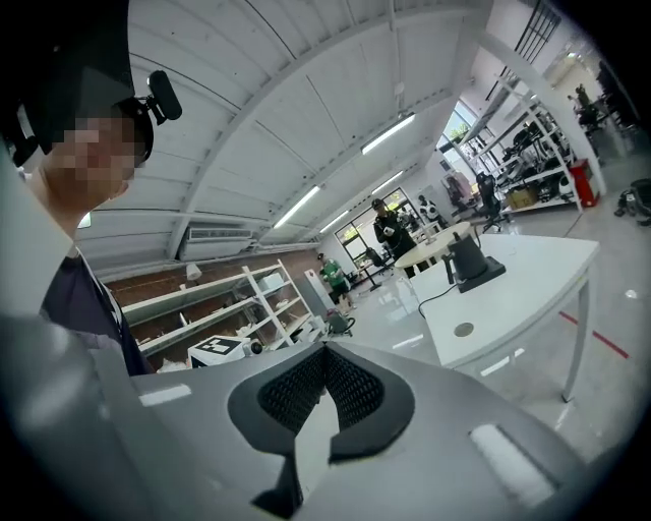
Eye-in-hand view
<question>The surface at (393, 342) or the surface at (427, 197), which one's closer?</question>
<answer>surface at (393, 342)</answer>
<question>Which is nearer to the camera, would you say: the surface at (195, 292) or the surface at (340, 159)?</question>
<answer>surface at (195, 292)</answer>
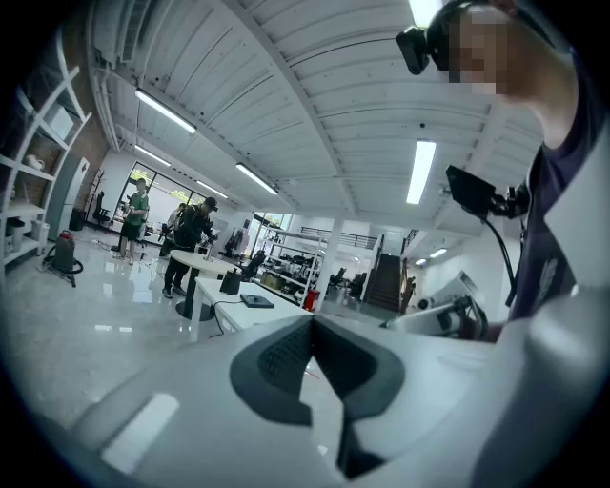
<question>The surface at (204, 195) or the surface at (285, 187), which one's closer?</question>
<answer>surface at (285, 187)</answer>
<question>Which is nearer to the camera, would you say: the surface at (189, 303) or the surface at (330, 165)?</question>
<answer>surface at (189, 303)</answer>
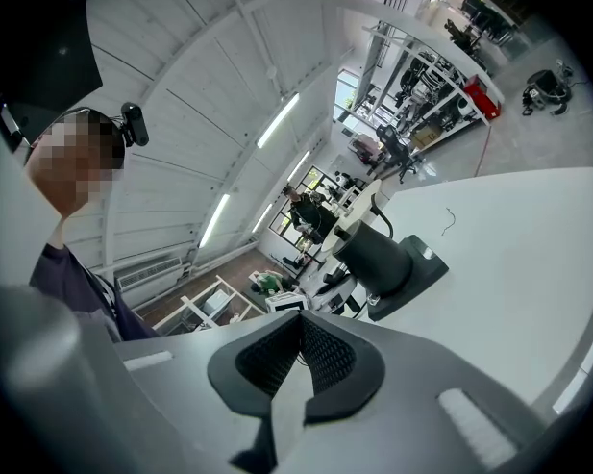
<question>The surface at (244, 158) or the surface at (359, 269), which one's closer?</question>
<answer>surface at (359, 269)</answer>
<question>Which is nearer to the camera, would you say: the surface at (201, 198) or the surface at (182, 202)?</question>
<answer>surface at (182, 202)</answer>
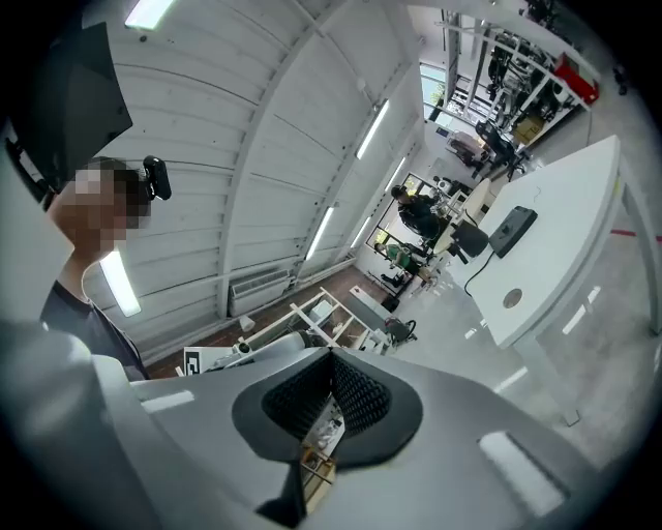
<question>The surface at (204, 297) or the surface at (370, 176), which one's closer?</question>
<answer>surface at (204, 297)</answer>
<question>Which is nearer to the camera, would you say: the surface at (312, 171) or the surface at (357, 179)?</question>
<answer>surface at (312, 171)</answer>
